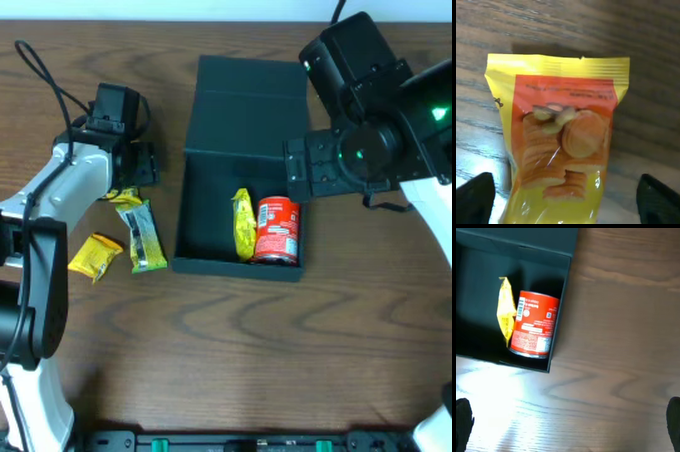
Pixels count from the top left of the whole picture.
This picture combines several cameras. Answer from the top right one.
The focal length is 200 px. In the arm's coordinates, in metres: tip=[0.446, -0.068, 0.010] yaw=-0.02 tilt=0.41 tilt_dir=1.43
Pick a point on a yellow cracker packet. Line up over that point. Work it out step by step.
Yellow cracker packet: pixel (563, 124)
Spot straight below the gripper: (562, 183)
Error right in the picture ≈ -0.001 m
Error up in the picture ≈ 0.030 m
Picture right, in the arm's axes = (cos(yaw), sin(yaw)) = (cos(-0.02), sin(-0.02)) = (1.000, -0.020)
Picture up, in the arm's axes = (-sin(yaw), cos(yaw)) = (0.020, 1.000)
Move = error right × picture right + error up × picture up = -0.001 × (1.000, -0.020) + 0.030 × (0.020, 1.000) = (0.000, 0.030) m
Target = tip + move = (0.446, -0.068) + (0.000, 0.030) = (0.446, -0.038) m
Distance to move = √(0.000² + 0.030²) = 0.030 m
Lined up before moving (within 0.02 m)? 0.030 ≥ 0.02, so no
